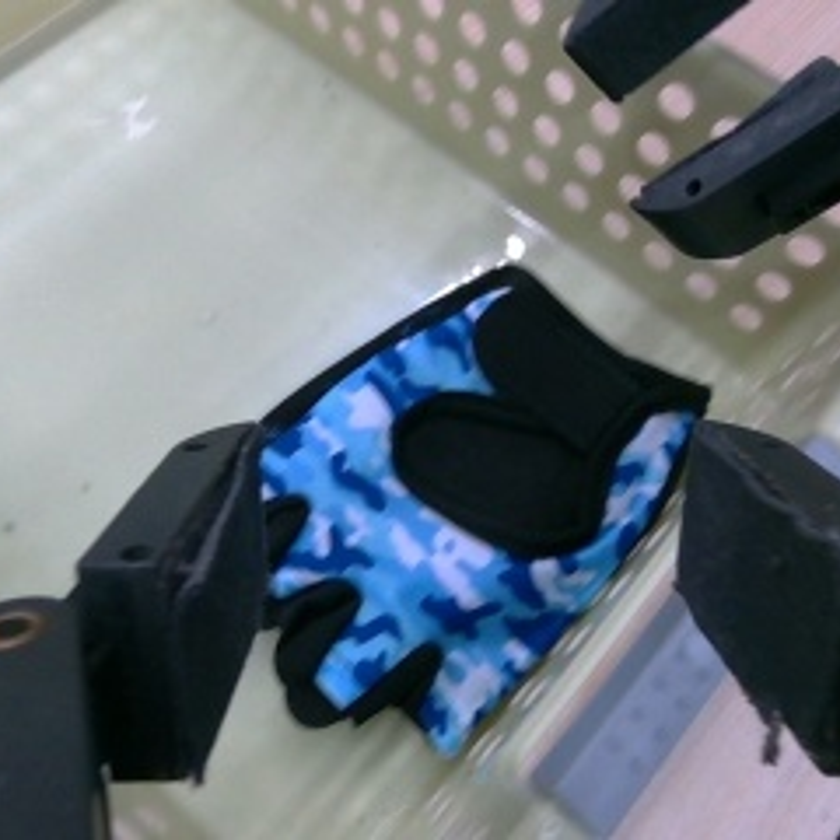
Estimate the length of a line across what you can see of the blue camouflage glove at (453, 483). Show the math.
Actual size ~ 11.3 cm
Edges: (281, 675), (588, 334)
Size in the image = sqrt((588 - 281)**2 + (675 - 334)**2) = 459 px
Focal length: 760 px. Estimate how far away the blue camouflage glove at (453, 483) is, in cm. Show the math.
Depth = focal length * actual size / size in the image = 760 * 11.3 / 459 = 18.7 cm
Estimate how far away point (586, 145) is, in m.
0.21
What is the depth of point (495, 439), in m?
0.19
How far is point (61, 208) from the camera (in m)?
0.24
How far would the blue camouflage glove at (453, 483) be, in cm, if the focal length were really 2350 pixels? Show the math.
Depth = focal length * actual size / size in the image = 2350 * 11.3 / 459 = 57.9 cm
